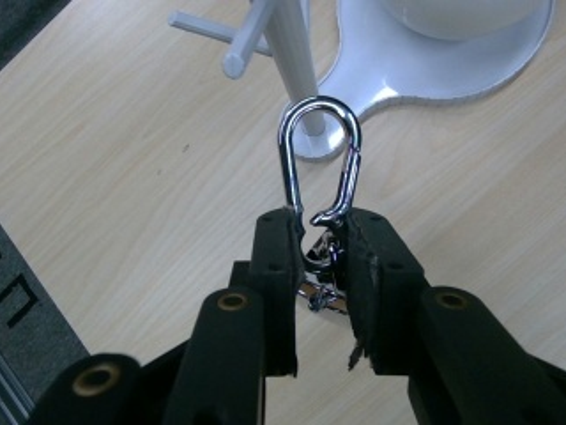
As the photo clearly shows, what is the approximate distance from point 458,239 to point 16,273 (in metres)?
1.130

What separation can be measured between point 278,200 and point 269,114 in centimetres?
7.8

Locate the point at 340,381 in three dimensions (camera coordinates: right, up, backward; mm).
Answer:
(46, -136, -306)

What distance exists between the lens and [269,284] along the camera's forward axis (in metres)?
0.078

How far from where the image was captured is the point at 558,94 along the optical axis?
300 mm

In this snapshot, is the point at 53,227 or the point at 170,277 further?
the point at 53,227

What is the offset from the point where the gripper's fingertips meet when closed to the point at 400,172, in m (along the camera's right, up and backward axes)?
(0.086, 0.040, -0.202)

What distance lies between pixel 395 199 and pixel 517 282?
0.367 ft

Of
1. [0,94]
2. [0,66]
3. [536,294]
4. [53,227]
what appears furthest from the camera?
[0,66]

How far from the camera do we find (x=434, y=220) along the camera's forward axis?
307 millimetres

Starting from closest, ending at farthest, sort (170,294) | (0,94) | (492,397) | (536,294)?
(492,397) → (536,294) → (170,294) → (0,94)

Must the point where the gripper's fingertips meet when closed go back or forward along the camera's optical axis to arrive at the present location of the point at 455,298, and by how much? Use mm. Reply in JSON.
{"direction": "back", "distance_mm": 41}

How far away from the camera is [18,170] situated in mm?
379

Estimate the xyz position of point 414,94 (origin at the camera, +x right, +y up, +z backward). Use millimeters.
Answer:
(106, 95, -307)

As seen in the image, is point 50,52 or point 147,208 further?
point 50,52

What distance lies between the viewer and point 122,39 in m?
0.374

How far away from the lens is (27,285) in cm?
102.2

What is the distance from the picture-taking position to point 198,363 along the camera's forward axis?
0.057 metres

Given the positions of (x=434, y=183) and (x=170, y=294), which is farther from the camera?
(x=170, y=294)

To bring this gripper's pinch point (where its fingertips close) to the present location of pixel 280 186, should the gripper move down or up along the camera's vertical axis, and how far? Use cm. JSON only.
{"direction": "up", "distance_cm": 3.0}

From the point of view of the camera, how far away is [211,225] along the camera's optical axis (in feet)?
1.111

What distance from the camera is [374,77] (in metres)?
0.315

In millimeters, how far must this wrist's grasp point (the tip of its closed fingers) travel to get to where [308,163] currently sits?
222

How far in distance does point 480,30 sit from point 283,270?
26.5 centimetres

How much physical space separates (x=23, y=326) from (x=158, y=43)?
97.5 centimetres

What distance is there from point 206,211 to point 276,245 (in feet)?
0.853

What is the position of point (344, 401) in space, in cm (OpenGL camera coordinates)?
(4.9, -15.0, -30.4)
